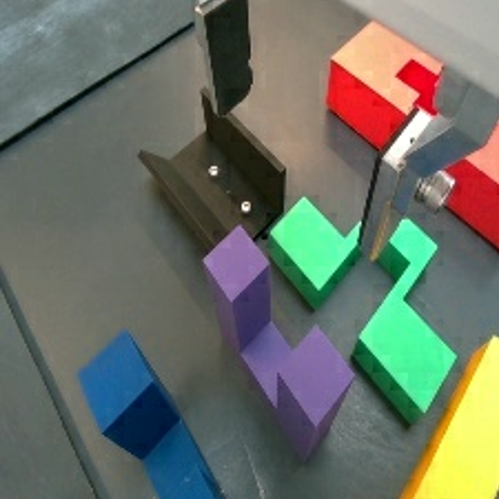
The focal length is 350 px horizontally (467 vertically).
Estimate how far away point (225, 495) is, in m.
0.247
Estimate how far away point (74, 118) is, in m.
0.413
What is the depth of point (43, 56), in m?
0.405
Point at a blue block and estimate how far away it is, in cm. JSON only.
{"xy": [127, 400], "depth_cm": 17.8}
